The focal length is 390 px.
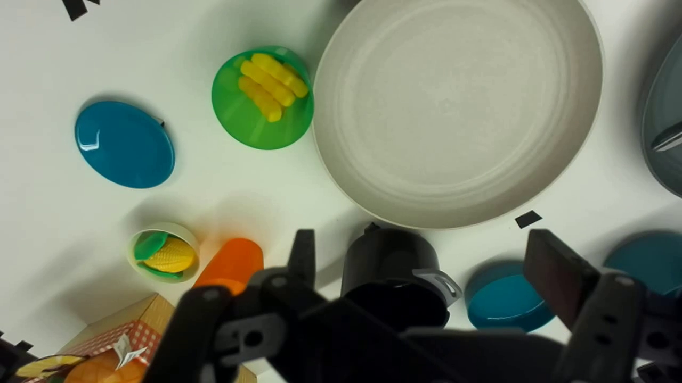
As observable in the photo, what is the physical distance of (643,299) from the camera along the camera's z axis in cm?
10.8

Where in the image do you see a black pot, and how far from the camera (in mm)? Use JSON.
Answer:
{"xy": [392, 255], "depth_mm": 402}

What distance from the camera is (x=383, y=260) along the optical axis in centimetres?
39.6

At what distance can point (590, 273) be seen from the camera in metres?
0.124

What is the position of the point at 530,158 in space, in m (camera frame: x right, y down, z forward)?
(0.189, -0.035, 0.394)

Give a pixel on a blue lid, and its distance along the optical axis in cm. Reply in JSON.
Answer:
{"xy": [125, 143], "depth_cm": 39.6}

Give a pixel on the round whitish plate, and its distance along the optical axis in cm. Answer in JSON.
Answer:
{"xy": [459, 107], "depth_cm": 37.1}

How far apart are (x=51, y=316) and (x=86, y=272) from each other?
0.116 m

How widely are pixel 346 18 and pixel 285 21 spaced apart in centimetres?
6.5

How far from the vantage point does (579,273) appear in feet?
0.411

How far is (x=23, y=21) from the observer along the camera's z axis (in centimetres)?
34.2

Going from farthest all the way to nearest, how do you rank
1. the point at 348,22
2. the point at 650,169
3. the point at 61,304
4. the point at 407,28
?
the point at 61,304, the point at 650,169, the point at 407,28, the point at 348,22

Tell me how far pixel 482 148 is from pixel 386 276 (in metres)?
0.161

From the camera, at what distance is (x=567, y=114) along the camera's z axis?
36.4cm

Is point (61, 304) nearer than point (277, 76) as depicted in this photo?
No

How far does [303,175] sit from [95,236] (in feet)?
0.887

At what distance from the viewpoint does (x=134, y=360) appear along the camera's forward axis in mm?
426

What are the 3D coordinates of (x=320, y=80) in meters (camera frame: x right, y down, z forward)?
(-0.019, -0.096, 0.333)

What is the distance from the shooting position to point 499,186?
1.343ft

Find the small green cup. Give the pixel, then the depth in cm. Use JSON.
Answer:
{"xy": [242, 119], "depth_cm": 32.6}

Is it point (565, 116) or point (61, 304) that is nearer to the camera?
point (565, 116)

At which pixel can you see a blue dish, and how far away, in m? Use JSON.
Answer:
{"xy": [506, 298], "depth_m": 0.494}

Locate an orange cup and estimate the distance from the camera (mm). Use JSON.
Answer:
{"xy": [234, 260], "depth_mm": 427}
